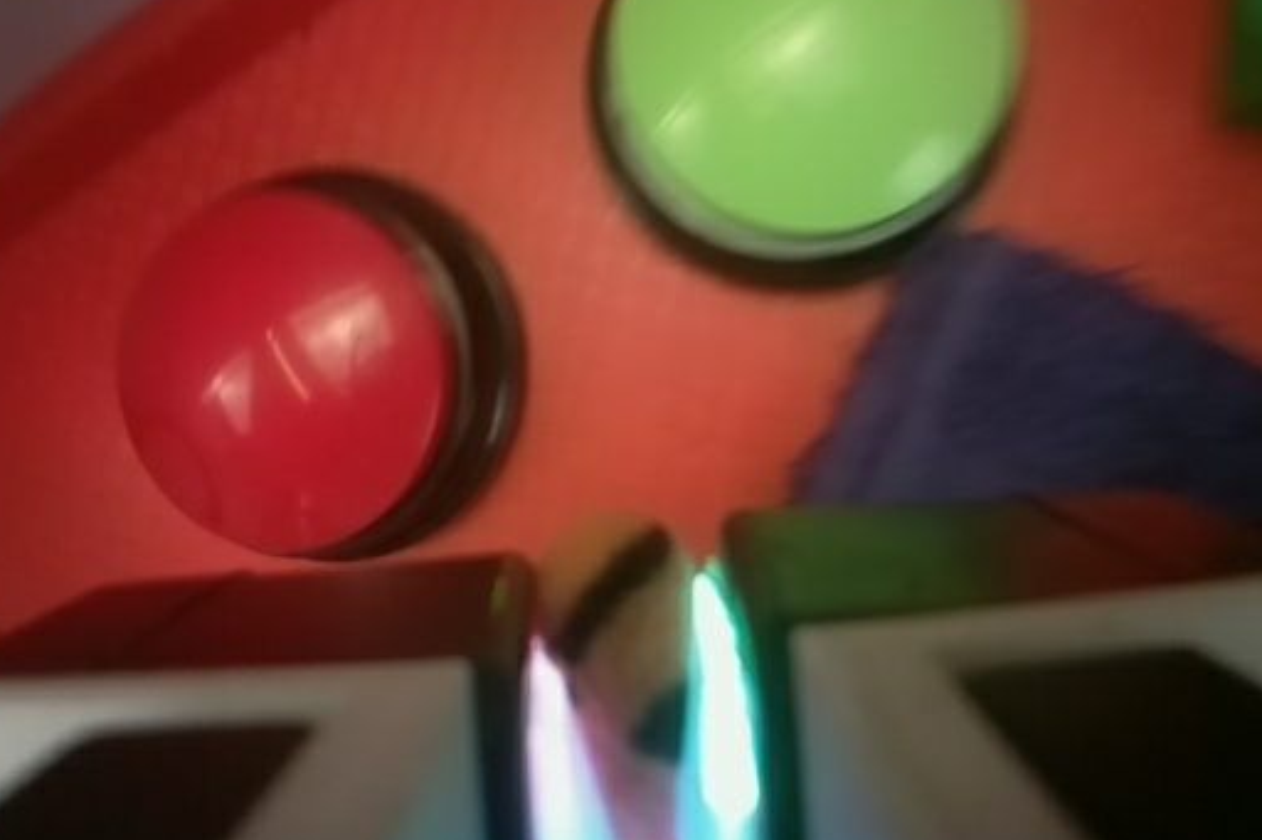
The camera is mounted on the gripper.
Suppose two grippers wait at opposite side edges of the image. Which one, left or right, has the longer reach to the red button at (x=289, y=363)?
Answer: right
To move the red button at (x=289, y=363) to the centre of the picture, should it be slid left or right?
Answer: right
Which half of the frame is the better place to drop a tool that must not touch the part of the purple cloth at (x=1016, y=375), left or right?
Answer: left
Which half of the photo should I crop off to remove the part of the purple cloth at (x=1016, y=375), left or right?
Answer: right
